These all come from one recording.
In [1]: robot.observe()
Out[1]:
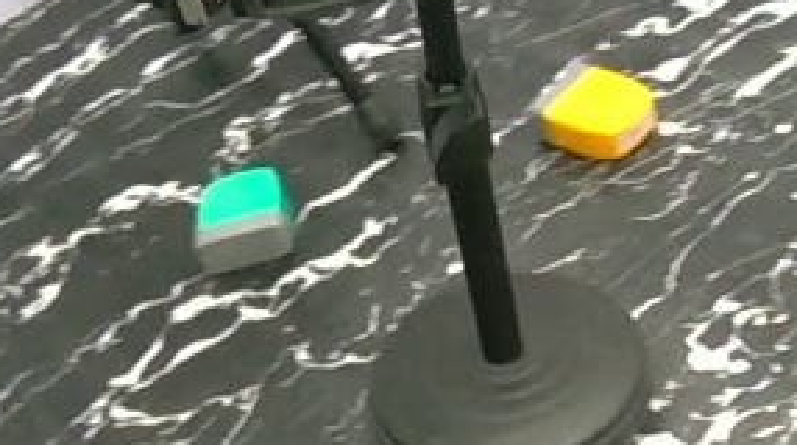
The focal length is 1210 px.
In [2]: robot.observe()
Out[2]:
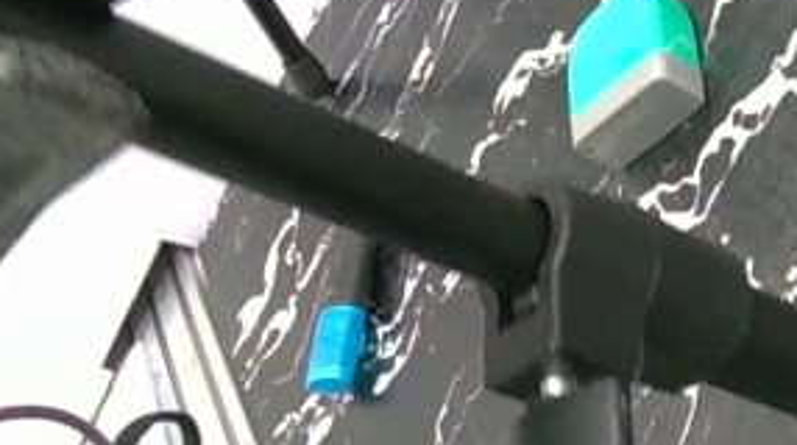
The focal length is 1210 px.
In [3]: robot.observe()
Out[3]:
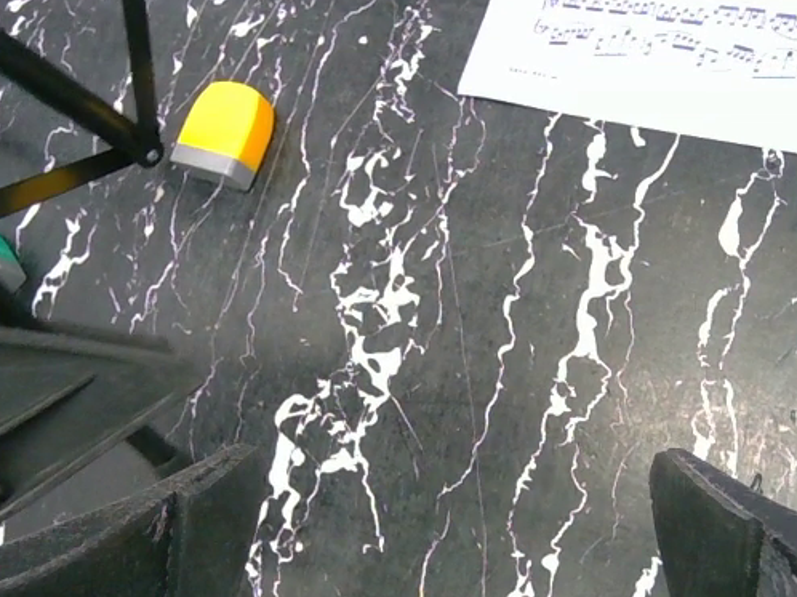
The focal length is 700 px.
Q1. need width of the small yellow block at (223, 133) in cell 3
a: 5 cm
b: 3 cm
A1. a

